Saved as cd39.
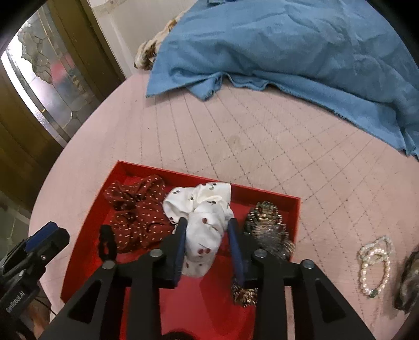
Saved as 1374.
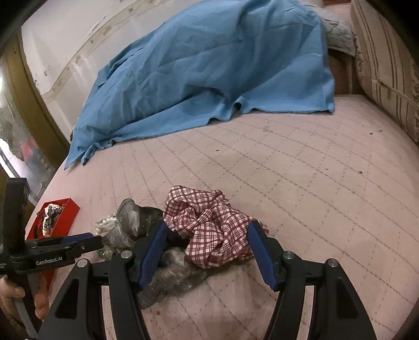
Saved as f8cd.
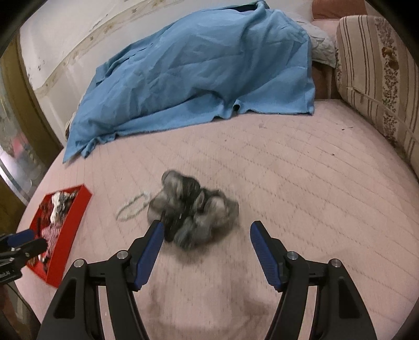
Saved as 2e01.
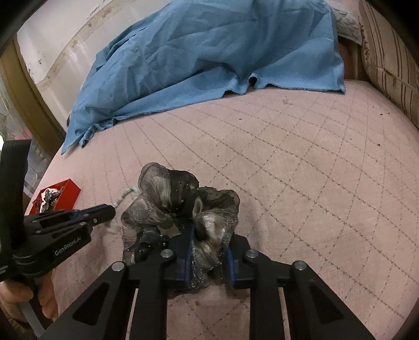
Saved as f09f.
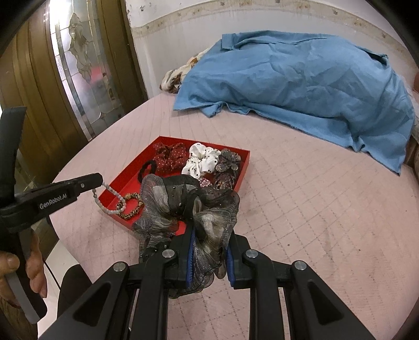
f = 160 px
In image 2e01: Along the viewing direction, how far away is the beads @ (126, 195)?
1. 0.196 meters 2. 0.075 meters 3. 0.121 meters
1
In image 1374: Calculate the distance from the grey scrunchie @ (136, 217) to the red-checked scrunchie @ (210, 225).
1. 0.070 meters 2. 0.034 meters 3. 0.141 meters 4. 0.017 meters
1
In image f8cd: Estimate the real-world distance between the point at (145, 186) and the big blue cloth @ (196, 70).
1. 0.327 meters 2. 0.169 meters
1
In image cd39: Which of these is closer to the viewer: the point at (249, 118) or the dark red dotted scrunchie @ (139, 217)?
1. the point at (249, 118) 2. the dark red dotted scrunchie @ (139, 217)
2
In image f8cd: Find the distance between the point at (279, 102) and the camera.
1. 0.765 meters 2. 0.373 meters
2
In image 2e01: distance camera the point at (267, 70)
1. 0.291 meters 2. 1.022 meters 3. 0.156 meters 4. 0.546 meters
1
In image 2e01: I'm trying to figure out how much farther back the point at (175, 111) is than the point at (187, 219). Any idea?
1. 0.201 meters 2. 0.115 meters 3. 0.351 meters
1
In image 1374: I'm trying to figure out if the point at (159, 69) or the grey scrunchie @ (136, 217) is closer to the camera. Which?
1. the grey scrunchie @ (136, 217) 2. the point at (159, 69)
1
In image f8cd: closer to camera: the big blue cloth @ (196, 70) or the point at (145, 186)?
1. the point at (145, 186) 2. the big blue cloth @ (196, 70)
1
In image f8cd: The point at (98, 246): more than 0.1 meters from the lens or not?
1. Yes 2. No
1
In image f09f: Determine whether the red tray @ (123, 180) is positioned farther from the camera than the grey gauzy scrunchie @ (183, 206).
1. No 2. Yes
2
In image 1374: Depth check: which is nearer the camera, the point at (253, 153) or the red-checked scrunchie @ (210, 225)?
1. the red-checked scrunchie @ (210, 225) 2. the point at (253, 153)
1
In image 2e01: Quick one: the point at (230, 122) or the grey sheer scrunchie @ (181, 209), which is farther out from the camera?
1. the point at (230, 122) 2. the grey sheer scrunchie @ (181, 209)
1
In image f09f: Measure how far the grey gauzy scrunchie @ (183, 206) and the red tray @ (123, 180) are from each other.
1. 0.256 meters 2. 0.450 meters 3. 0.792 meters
1
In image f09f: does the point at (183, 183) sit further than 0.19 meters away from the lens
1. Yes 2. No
2
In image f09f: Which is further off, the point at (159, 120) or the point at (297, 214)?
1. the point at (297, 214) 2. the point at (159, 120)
2
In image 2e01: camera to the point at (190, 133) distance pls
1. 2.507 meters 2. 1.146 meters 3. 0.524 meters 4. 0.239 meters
4
